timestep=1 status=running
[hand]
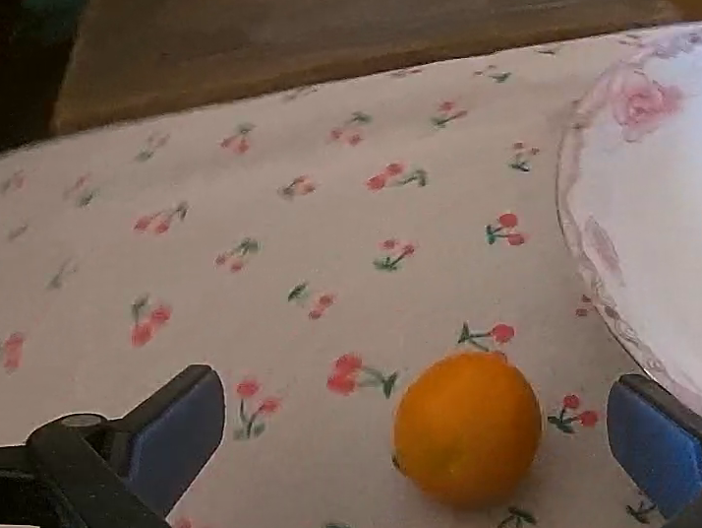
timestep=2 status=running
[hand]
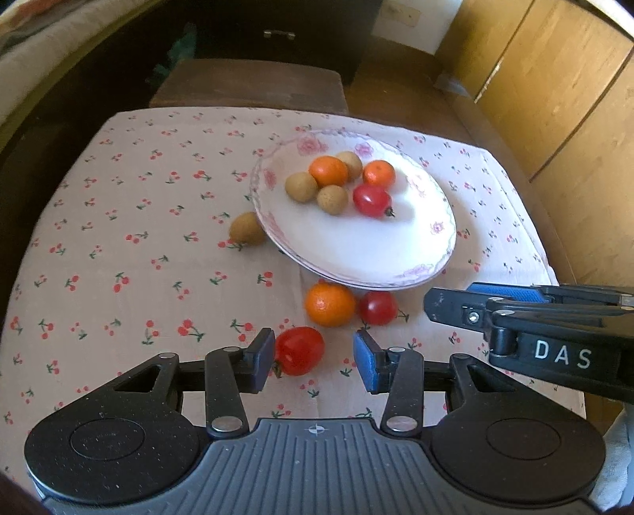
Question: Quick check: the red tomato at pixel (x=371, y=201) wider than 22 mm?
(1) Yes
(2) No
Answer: (1) Yes

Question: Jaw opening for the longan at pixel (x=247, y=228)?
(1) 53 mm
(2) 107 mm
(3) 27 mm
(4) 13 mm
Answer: (3) 27 mm

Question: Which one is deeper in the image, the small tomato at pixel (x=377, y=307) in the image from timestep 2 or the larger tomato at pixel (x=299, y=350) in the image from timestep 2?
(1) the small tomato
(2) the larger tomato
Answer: (1) the small tomato

